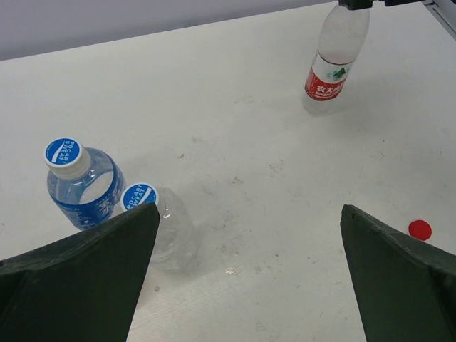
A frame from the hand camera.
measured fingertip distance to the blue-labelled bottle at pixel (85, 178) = 7.5in
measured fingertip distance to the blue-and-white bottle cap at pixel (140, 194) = 4.8in
